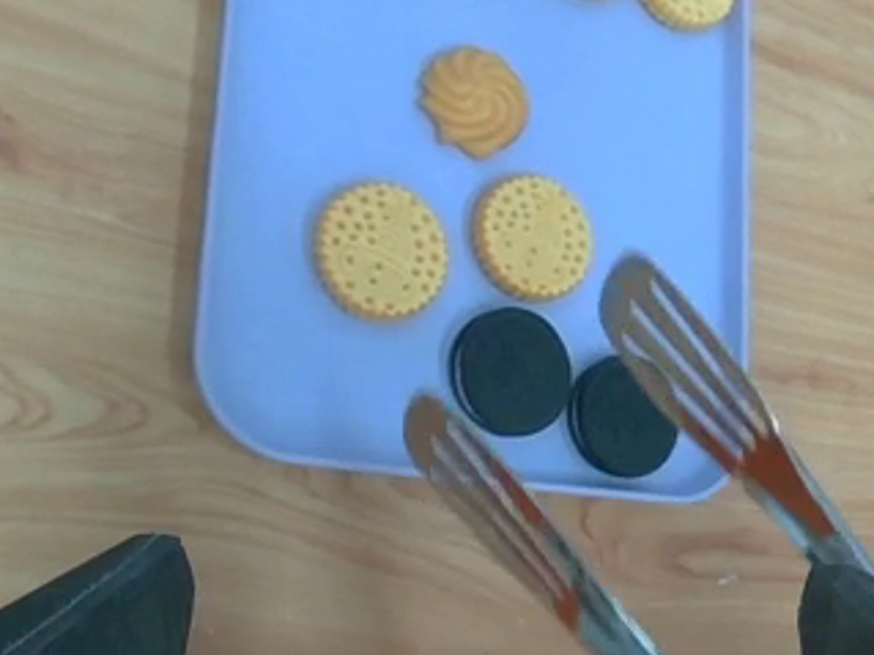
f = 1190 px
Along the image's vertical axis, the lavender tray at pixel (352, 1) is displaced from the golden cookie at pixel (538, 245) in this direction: up.
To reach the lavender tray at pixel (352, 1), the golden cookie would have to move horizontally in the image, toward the left.
